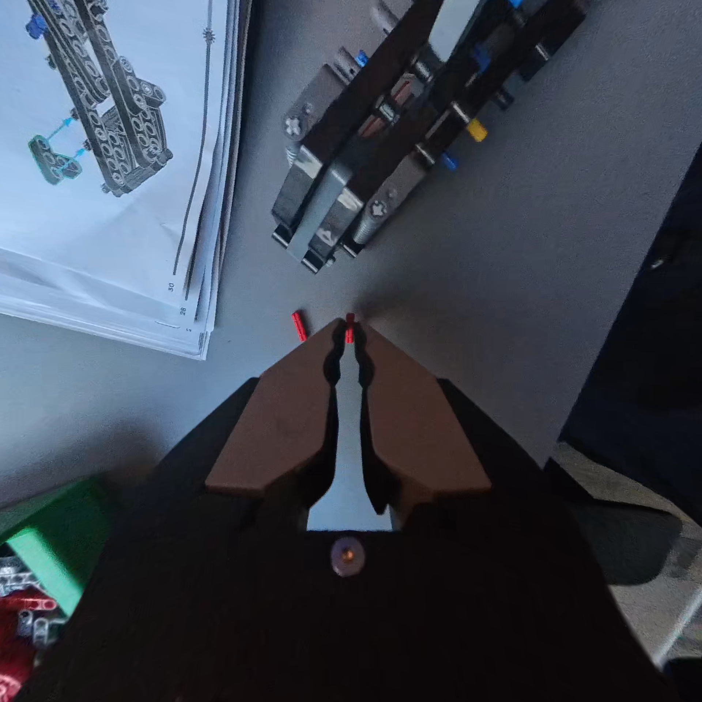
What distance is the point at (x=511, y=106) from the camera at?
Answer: about 5.6 inches
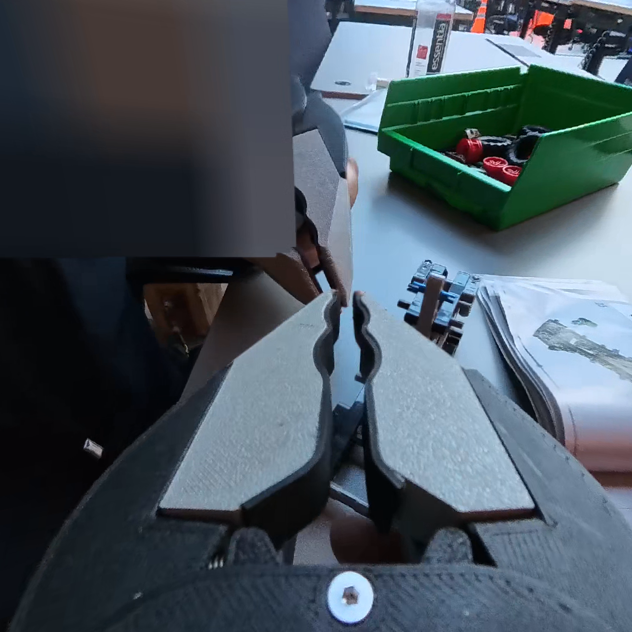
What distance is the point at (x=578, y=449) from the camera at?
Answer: about 7.5 inches
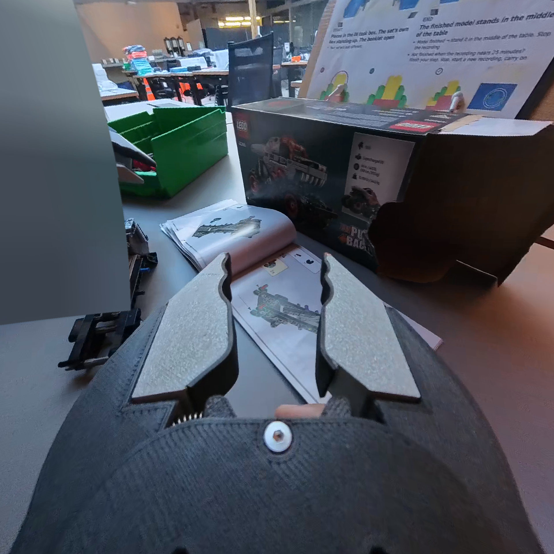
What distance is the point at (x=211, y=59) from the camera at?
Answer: about 158.0 inches
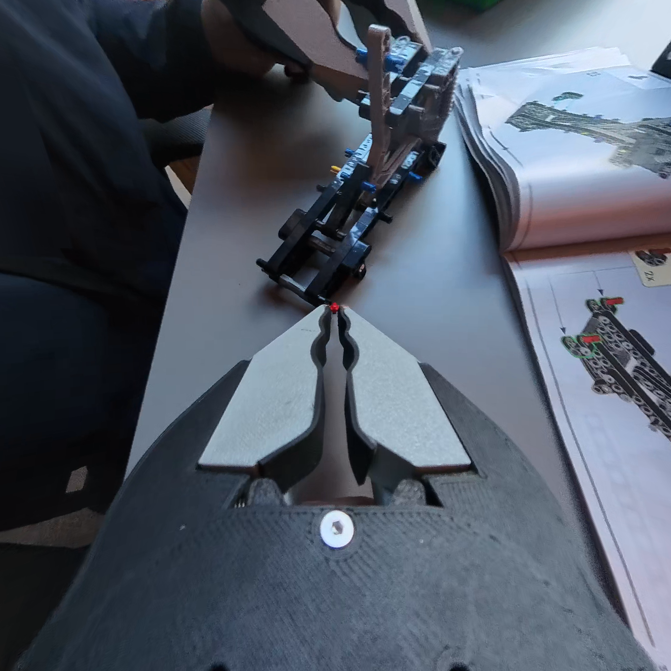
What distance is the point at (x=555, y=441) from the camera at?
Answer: about 5.4 inches
